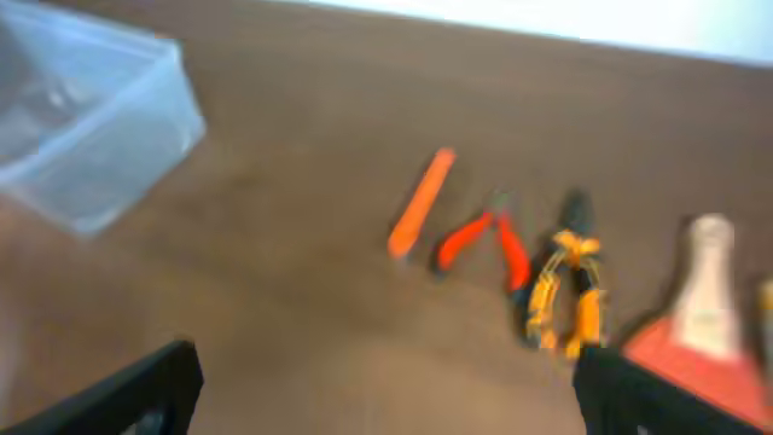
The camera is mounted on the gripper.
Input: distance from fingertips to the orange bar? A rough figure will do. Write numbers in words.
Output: nine inches
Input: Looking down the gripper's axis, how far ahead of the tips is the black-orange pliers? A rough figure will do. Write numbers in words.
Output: ten inches
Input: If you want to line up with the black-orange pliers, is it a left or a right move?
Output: right
